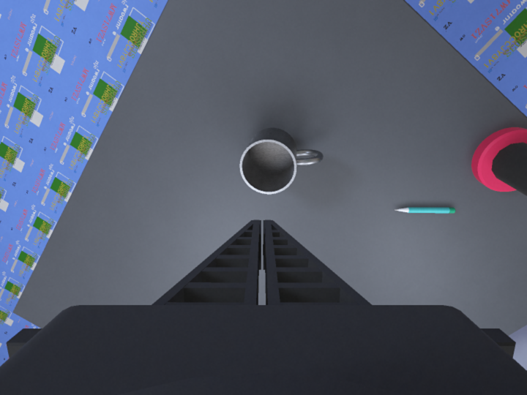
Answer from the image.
Distance from the fingertips to the pen: 0.404 meters.
Going by the hand-eye camera, the hand must shift toward the spot at (x=456, y=154) up.
For the fingertips to be even with the mug, the arm must advance 0.321 meters.
Relative to where the jaws point in the wrist view, the mug is 0.009 meters up.
The displacement from the fingertips to the spot at (x=312, y=57) in the end-effector frame is 0.069 meters right, 0.153 meters up and 0.290 meters forward.
